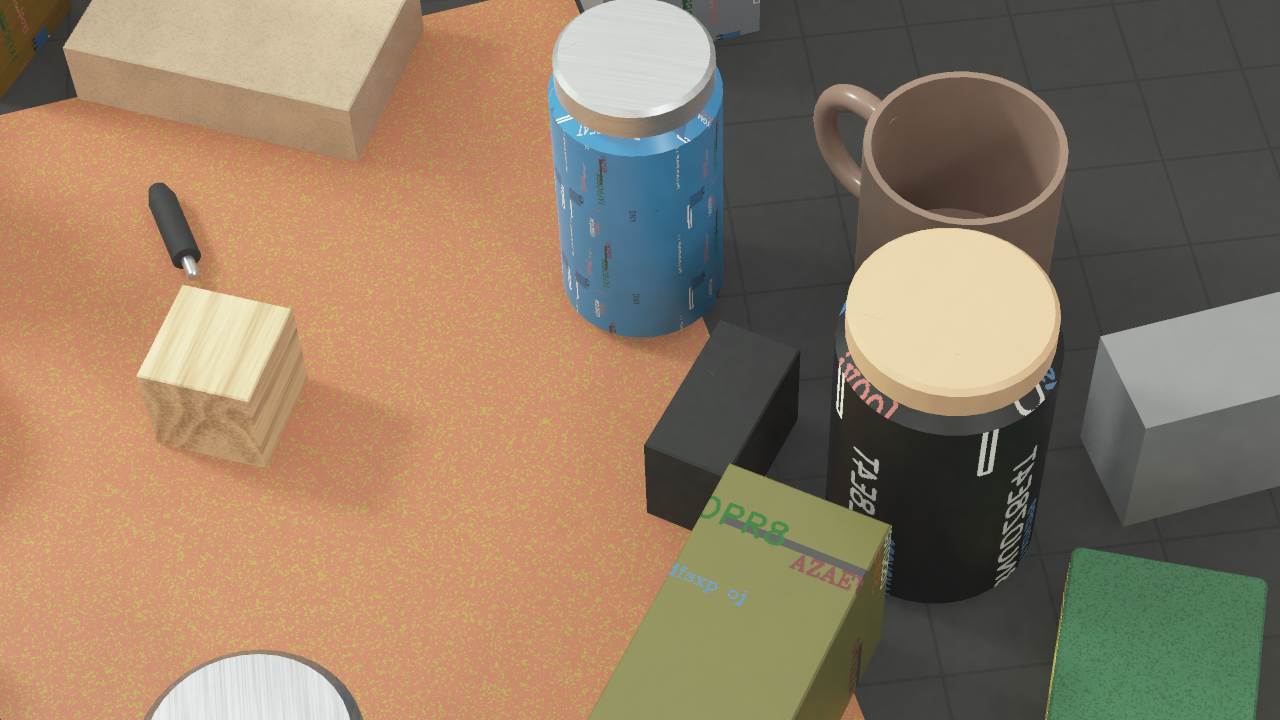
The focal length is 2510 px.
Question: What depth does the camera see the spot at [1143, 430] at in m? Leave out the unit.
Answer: 0.911

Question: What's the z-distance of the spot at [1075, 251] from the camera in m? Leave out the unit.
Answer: 1.041

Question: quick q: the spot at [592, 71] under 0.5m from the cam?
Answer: No.

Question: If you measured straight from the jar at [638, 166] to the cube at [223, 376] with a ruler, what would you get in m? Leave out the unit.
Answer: 0.178

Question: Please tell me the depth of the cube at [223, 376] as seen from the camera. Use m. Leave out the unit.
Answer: 0.956

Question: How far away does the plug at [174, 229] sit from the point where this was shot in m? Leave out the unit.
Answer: 1.044

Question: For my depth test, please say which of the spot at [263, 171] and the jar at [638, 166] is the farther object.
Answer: spot at [263, 171]

